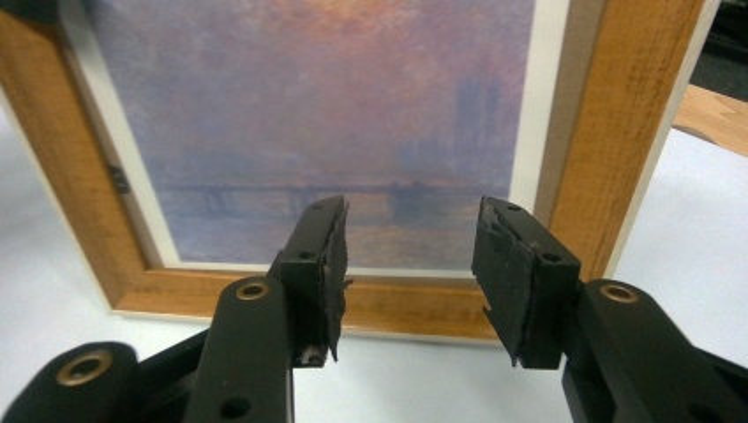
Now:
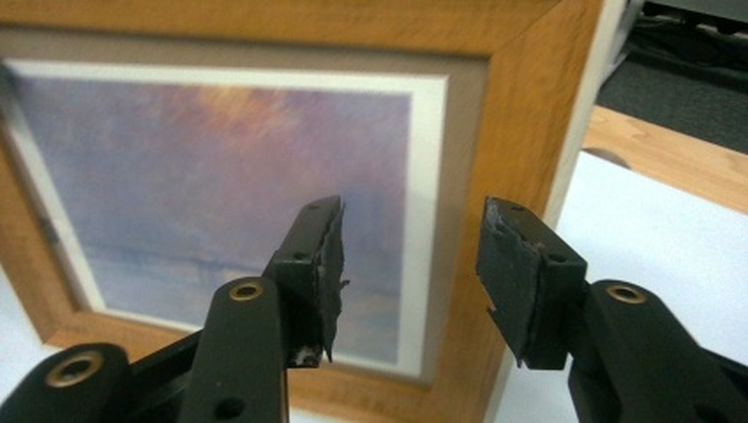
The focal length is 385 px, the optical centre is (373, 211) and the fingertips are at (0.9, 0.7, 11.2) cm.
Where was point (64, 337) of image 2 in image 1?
[134, 300]
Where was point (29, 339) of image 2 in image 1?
[95, 305]
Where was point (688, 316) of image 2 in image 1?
out of view
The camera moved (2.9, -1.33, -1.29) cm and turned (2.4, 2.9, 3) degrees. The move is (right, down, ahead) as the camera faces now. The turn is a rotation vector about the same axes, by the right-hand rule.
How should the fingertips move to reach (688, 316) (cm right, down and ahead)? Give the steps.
In image 1: out of view, so can't triangulate
Depth: about 22.2 cm
Right of the camera: about 18.4 cm
Down from the camera: about 6.2 cm
From the fingertips = (right, down, depth) - fingertips = (18.4, 6.2, 22.2) - (0.9, 0.7, 11.2) = (17.5, 5.5, 11.0) cm
Between the fingers? no
